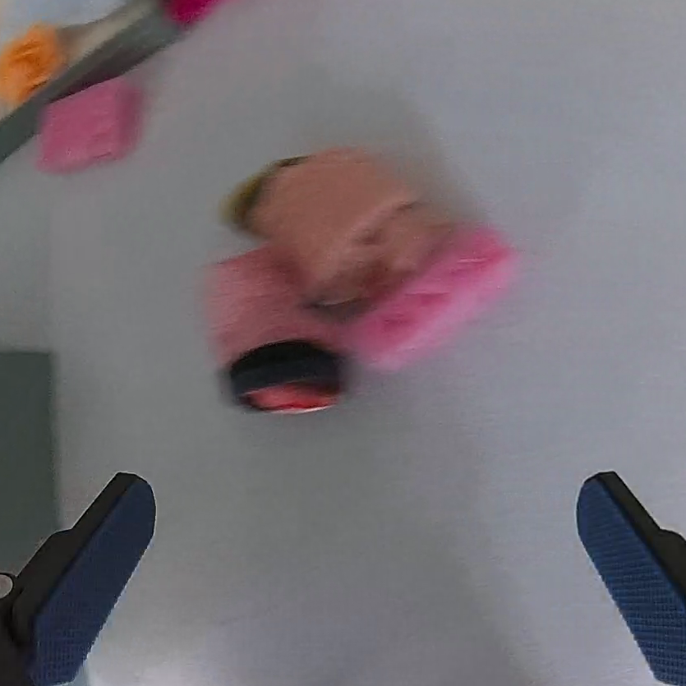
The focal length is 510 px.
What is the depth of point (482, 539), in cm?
21.8
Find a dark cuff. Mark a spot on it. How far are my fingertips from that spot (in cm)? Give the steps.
Where the fingertips would meet: pixel (369, 475), depth ≈ 12.9 cm
Dark cuff: pixel (284, 368), depth ≈ 18.4 cm
Ahead = object depth - fingertip depth = 18.4 - 12.9 = 5.5 cm
Right of the fingertips ≈ -3.1 cm
Down from the fingertips ≈ -2.5 cm
Straight-line distance = √(ahead² + right² + down²) = √(5.5² + (-3.1)² + (-2.5)²) = 6.8 cm
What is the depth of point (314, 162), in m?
0.19
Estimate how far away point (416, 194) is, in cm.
23.0
